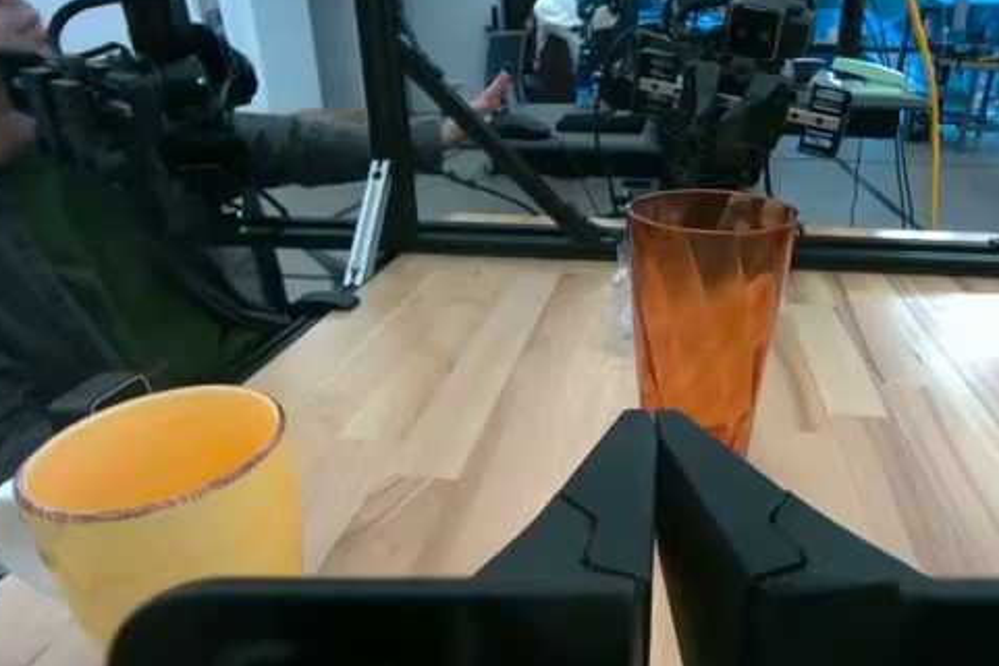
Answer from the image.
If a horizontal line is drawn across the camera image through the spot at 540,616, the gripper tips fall above it.
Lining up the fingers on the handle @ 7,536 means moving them 23 cm left and 11 cm down.
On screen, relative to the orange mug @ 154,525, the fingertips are higher.
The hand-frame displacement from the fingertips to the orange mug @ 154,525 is 15 cm left, 8 cm down and 8 cm forward.
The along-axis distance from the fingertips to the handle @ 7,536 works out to 11 cm.
